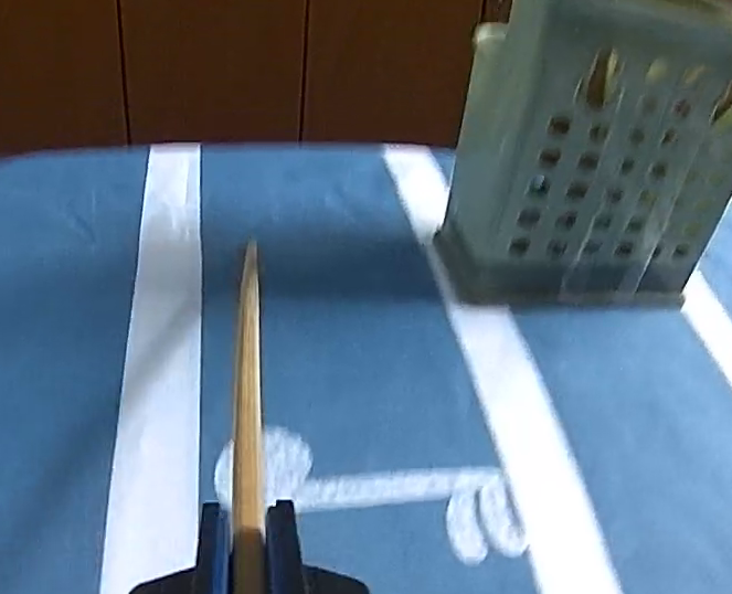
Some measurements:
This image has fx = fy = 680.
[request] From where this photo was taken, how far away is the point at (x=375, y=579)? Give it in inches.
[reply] 7.5
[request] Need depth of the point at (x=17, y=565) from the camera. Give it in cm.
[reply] 17.0
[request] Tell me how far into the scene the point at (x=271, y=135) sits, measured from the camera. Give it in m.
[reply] 1.485
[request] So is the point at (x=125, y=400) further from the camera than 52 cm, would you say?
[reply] No.
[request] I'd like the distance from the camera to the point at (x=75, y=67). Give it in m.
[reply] 1.276
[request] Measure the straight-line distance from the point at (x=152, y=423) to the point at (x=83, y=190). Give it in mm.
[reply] 164
